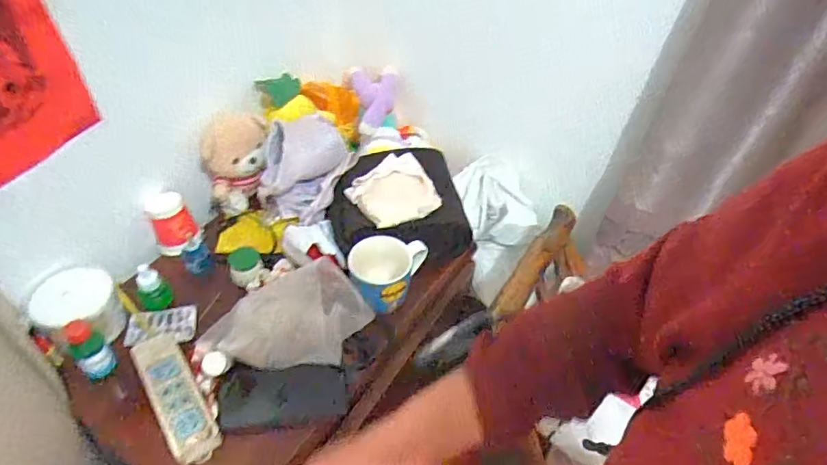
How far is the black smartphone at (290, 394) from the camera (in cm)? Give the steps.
Edges: (217, 398), (348, 398)
Physical size across the line of sight ≈ 18.3 cm
Size in the image = 348 - 217 = 131 px
Focal length ≈ 520 px
Depth = focal length * physical size / size in the image = 520 * 18.3 / 131 = 72.6 cm
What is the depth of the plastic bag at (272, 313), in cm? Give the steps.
Edges: (192, 360), (347, 277)
Physical size across the line of sight ≈ 23.1 cm
Size in the image = sqrt((347 - 192)^2 + (360 - 277)^2) = 176 px
Depth = focal length * physical size / size in the image = 520 * 23.1 / 176 = 68.2 cm
